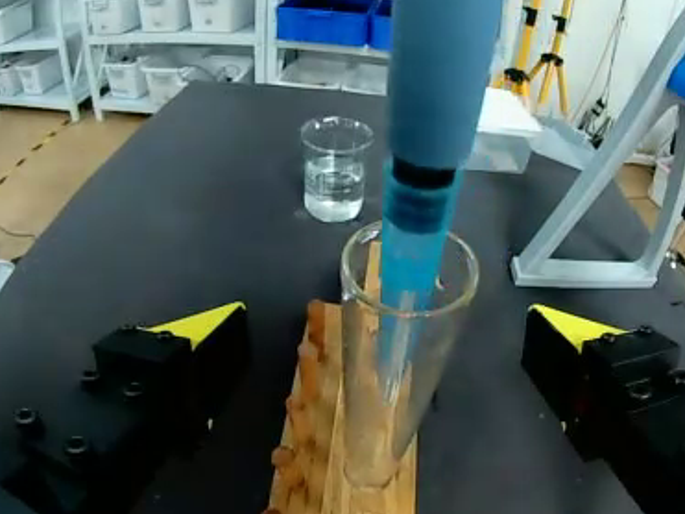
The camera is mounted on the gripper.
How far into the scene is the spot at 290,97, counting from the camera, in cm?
Depth: 58.2 cm.
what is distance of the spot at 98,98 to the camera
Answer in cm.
Depth: 193.8 cm.
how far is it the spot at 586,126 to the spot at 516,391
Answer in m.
About 2.508 m.
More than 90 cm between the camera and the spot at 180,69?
Yep
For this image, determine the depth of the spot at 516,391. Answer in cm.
The spot at 516,391 sits about 25.2 cm away.
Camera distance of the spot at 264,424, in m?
The camera is 0.235 m from the spot at 264,424.
